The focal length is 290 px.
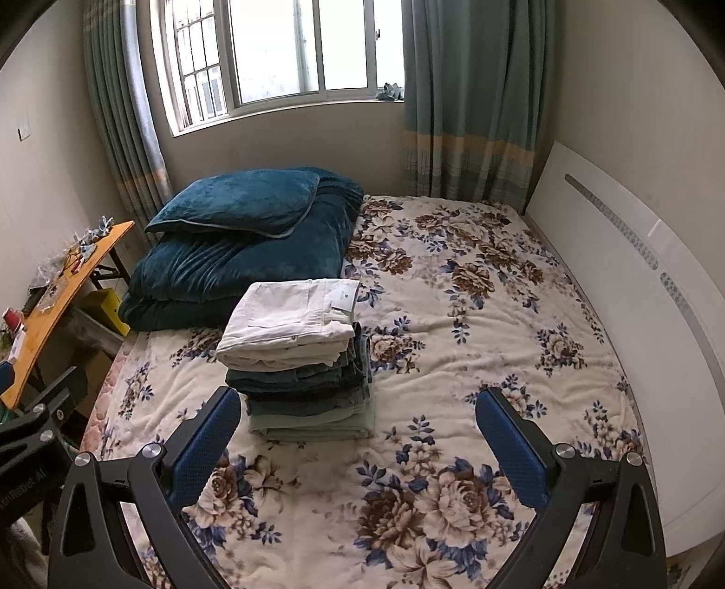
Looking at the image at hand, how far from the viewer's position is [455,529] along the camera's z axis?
0.417 meters

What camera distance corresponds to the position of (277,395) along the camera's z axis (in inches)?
21.30

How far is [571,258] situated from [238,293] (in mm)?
1268

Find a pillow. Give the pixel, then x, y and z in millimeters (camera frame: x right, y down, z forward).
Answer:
(248, 243), at (-339, -156, 808)

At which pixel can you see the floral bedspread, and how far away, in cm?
(475, 317), 80.6 cm

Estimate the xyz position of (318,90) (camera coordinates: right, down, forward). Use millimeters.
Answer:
(-217, -1075, 1230)

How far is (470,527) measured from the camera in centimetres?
41.6

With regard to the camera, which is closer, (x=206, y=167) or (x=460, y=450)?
(x=460, y=450)

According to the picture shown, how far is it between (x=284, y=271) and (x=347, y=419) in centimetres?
40.4

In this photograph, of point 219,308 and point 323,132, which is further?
point 323,132

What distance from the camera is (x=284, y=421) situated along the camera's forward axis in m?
0.540

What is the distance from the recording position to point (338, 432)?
56.5 cm

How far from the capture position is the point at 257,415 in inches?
21.34

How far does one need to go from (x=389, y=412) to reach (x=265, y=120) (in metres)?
1.467

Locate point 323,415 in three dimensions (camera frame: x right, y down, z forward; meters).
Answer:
(-0.077, 0.243, 0.548)

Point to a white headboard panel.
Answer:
(638, 289)

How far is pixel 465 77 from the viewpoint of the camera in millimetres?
982

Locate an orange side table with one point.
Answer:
(57, 298)

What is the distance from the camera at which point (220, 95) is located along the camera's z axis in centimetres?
126.1

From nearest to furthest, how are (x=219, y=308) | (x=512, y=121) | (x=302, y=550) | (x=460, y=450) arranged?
1. (x=302, y=550)
2. (x=460, y=450)
3. (x=219, y=308)
4. (x=512, y=121)

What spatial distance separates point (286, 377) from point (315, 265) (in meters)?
0.364
